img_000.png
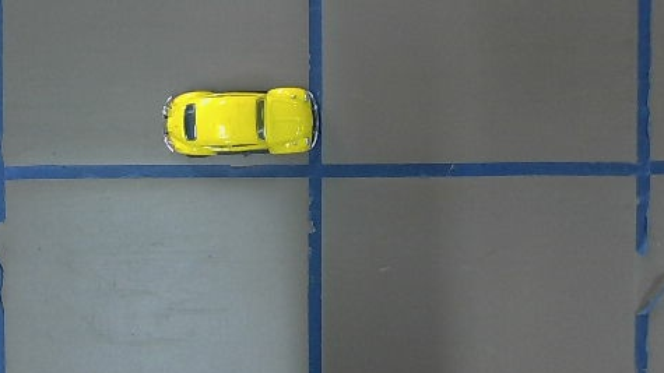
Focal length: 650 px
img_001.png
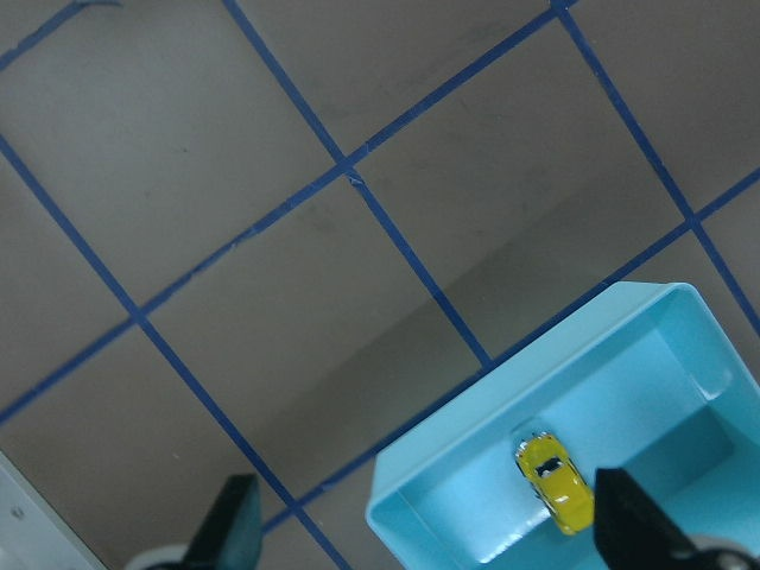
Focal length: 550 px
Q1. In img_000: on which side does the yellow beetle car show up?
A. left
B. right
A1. A

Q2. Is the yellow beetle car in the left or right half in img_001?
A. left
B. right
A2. B

